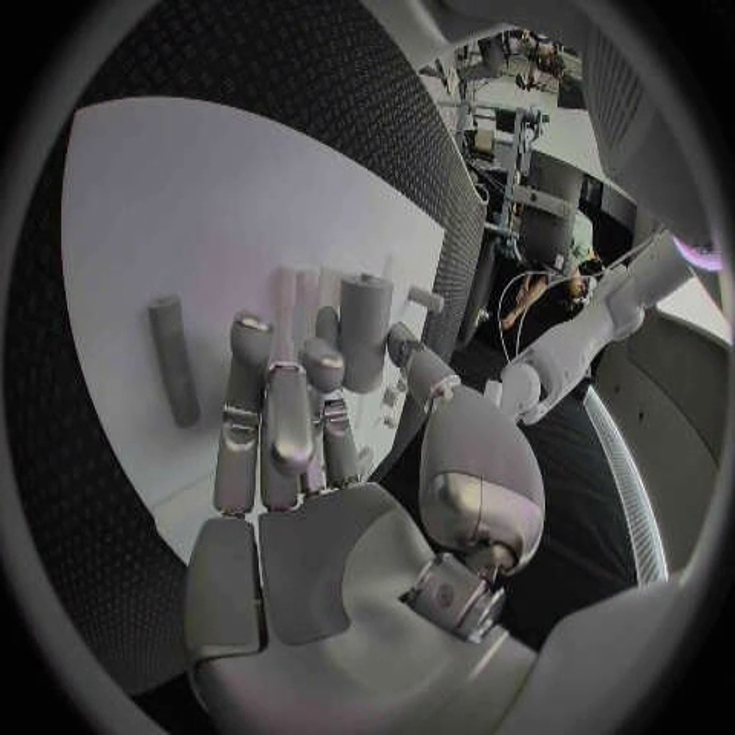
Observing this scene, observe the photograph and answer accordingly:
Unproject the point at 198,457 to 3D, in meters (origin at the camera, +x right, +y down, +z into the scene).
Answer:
(-0.103, 0.046, 0.100)

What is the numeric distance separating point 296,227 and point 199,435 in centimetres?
11.6

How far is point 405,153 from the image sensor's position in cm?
15.6

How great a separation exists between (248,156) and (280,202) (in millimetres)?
27

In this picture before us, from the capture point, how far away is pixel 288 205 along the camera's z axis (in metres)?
0.10

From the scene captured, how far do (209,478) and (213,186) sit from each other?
141mm

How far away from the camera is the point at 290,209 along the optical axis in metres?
0.10

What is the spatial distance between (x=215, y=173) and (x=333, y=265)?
3.57 inches

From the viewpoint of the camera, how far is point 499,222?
92.3cm

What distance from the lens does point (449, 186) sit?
10.13 inches

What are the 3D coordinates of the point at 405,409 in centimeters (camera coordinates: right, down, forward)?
(9.9, 8.0, 46.0)

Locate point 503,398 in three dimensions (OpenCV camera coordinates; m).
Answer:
(0.275, 0.052, 0.343)

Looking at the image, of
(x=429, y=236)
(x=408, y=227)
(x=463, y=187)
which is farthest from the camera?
(x=463, y=187)

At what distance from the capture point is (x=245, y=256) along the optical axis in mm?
90

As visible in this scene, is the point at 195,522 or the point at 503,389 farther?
the point at 503,389

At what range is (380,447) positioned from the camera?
1.283 feet

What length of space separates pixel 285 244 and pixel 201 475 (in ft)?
0.43

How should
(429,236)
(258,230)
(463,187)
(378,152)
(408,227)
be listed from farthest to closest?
(463,187), (429,236), (408,227), (378,152), (258,230)

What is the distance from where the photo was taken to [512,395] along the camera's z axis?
12.90 inches

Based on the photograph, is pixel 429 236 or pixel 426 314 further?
pixel 426 314

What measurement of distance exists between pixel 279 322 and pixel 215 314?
1.62 inches

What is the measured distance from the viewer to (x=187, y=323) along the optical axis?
7.7cm

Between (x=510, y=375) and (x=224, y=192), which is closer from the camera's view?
(x=224, y=192)
